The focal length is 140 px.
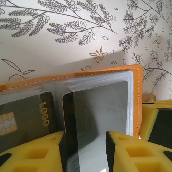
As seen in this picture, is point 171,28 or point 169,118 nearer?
point 169,118

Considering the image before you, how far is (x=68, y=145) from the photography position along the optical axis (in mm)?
91

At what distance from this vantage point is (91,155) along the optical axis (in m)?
0.101

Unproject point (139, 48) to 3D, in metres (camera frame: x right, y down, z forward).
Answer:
(0.055, -0.039, 0.145)

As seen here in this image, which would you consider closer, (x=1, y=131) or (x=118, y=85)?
(x=1, y=131)

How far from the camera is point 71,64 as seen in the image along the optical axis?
3.98 inches

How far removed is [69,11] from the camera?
94 mm

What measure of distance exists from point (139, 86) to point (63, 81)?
6.6cm

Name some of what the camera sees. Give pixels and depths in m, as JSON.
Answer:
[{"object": "grey card", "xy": [94, 107], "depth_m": 0.097}, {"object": "orange card holder", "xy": [138, 97], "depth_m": 0.119}, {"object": "dark card", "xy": [26, 107], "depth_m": 0.076}]

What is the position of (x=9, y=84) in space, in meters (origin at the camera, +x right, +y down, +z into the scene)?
(-0.042, -0.001, 0.075)

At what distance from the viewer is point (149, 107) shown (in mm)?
121

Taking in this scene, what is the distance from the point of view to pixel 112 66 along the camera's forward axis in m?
0.126

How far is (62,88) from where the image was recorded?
0.279 feet

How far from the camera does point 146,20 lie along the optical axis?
0.144 meters

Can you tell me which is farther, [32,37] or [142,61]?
[142,61]

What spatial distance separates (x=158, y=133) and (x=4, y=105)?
0.114m

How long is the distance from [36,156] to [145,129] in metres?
0.093

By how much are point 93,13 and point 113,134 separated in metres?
0.087
